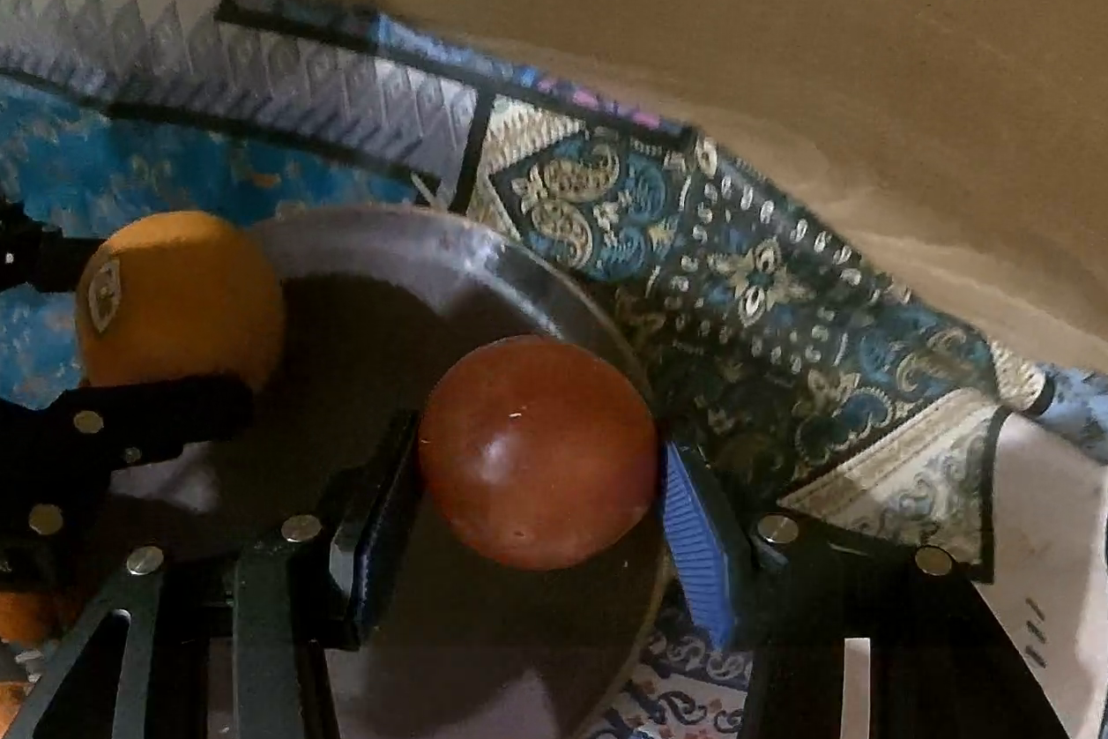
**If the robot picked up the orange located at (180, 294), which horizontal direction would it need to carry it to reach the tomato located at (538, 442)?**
right

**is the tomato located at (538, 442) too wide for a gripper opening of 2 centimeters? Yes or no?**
Yes

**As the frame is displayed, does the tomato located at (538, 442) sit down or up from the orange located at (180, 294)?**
down

